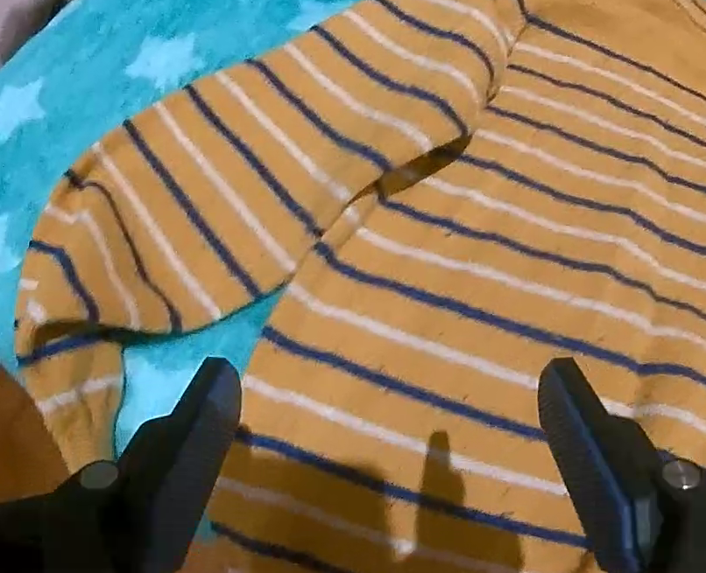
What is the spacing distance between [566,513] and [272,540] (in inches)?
4.59

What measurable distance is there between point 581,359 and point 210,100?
23.4 centimetres

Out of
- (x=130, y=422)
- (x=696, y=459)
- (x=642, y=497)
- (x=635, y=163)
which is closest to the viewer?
(x=642, y=497)

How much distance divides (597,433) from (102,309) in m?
0.18

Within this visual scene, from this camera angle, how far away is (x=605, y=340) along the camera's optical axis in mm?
219

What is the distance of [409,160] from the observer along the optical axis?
0.24 m

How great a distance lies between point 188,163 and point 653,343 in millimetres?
245

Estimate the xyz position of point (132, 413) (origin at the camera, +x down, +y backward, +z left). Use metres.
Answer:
(0.059, -0.225, 0.099)

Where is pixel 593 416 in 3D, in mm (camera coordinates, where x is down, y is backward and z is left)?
(25, -91, -44)

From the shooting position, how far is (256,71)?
0.29 metres

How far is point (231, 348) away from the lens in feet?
0.77

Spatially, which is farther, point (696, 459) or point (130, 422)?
point (130, 422)

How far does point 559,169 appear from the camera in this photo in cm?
26.2

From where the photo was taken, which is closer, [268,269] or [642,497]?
[642,497]

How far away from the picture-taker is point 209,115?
280 mm

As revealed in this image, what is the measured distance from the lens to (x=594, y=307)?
0.743 ft

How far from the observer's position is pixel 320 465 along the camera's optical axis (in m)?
0.21

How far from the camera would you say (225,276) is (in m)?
0.24

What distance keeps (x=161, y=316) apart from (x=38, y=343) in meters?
0.06

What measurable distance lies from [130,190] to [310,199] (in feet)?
0.32

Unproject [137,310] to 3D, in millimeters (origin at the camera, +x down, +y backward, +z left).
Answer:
(12, -214, 90)

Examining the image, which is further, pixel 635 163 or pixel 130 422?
pixel 635 163

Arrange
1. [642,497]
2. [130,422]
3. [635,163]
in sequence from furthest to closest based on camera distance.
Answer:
1. [635,163]
2. [130,422]
3. [642,497]
